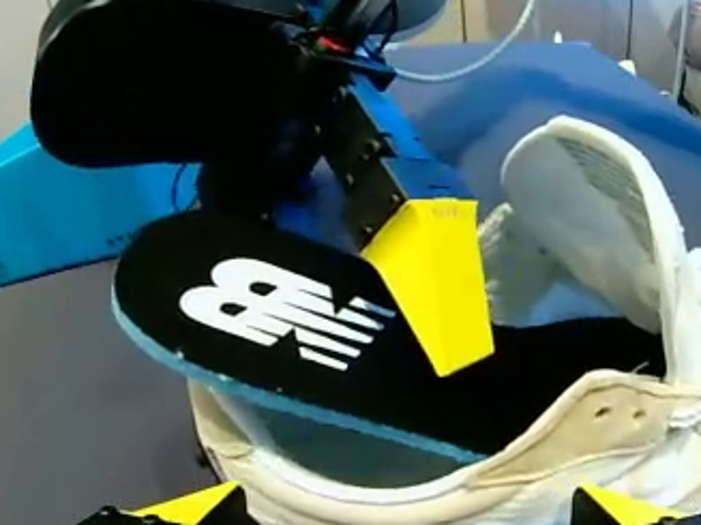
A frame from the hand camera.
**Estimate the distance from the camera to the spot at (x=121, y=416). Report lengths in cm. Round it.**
26

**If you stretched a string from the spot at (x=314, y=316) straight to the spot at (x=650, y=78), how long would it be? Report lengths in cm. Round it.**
233

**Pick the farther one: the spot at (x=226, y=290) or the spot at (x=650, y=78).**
spot at (x=650, y=78)

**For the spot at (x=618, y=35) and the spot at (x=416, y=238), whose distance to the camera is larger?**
spot at (x=618, y=35)

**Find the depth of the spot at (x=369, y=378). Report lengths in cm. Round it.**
10

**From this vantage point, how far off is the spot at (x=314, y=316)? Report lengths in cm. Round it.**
11

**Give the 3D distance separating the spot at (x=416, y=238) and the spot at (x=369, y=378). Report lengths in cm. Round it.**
3

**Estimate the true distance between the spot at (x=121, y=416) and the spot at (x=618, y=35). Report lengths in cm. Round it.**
229

